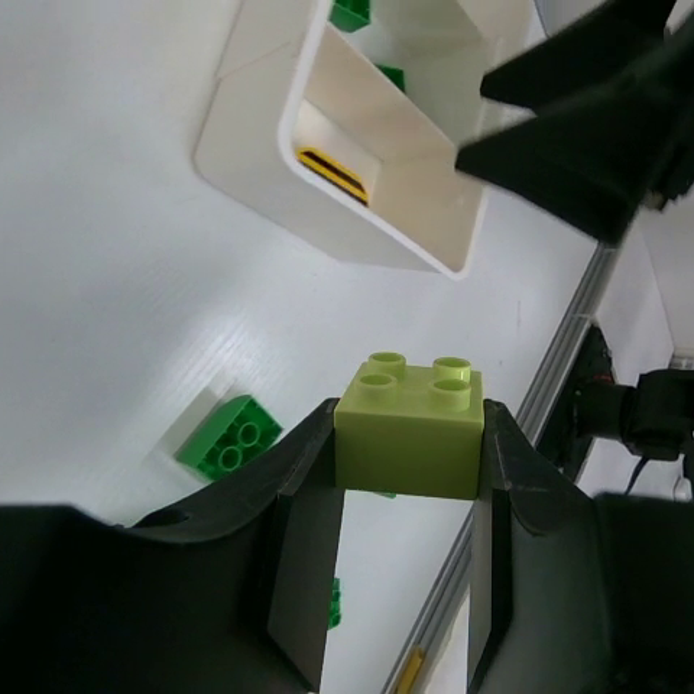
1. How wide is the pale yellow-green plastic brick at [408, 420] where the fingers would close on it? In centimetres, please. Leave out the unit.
3.1
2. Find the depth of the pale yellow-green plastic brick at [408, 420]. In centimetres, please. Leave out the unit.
11.9
